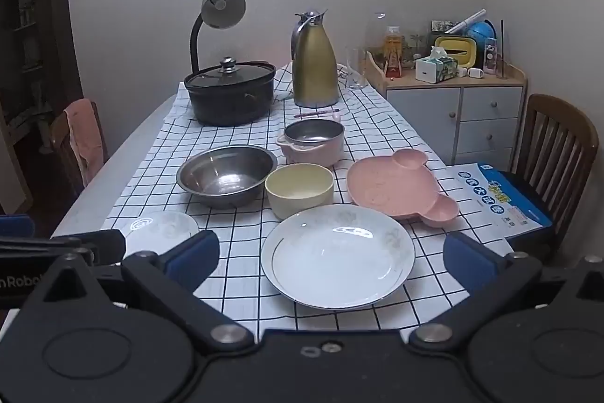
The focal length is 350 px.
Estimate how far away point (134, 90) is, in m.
1.28
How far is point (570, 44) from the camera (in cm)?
90.4
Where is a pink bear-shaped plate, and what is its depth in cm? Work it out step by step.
Location: (398, 185)
Edges: (348, 172), (439, 191)
Apparent size = sqrt((439 - 348)^2 + (191 - 172)^2) = 93 px
Physical size: about 16.5 cm
Distance = focal length * physical size / apparent size = 350 * 16.5 / 93 = 62.1 cm
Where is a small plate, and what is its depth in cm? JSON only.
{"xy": [157, 231], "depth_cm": 50.7}
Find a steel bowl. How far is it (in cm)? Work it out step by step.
Location: (305, 128)
Edges: (284, 132), (343, 132)
Apparent size = 343 - 284 = 59 px
Physical size: about 12.1 cm
Distance = focal length * physical size / apparent size = 350 * 12.1 / 59 = 71.8 cm
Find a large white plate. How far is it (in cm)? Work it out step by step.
Location: (330, 257)
Edges: (260, 257), (414, 257)
Apparent size = 414 - 260 = 154 px
Physical size: about 19.7 cm
Distance = focal length * physical size / apparent size = 350 * 19.7 / 154 = 44.8 cm
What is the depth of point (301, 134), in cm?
72.9
